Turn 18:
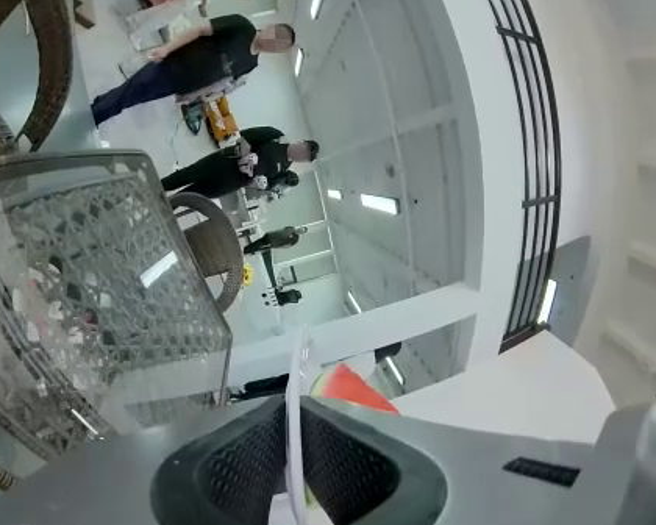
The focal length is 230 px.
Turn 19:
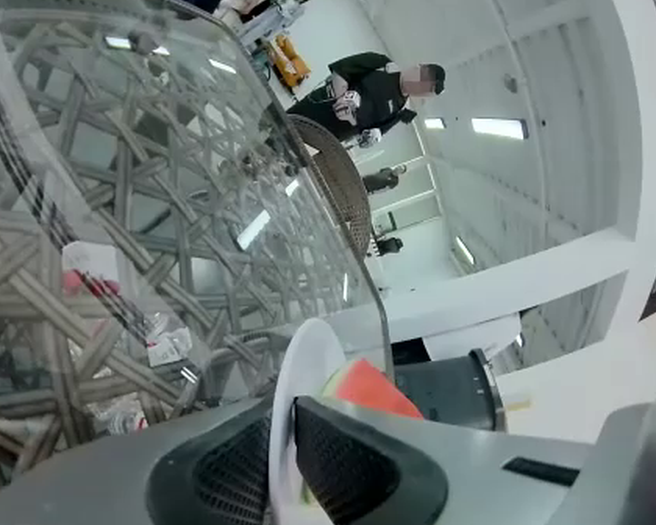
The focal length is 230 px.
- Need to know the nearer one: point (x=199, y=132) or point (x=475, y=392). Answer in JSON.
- {"answer": "point (x=199, y=132)"}
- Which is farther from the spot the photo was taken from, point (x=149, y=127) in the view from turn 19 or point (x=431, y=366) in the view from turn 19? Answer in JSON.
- {"answer": "point (x=431, y=366) in the view from turn 19"}
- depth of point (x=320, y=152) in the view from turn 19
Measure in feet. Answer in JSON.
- {"answer_ft": 2.6}
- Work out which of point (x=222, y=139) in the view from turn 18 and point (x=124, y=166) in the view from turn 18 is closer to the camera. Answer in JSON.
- {"answer": "point (x=124, y=166) in the view from turn 18"}
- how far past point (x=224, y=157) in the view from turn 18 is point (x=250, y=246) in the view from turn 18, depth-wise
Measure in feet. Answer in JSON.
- {"answer_ft": 9.7}
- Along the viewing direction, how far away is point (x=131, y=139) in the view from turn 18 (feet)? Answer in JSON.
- {"answer_ft": 5.9}
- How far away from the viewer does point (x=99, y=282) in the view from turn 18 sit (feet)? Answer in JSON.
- {"answer_ft": 0.8}
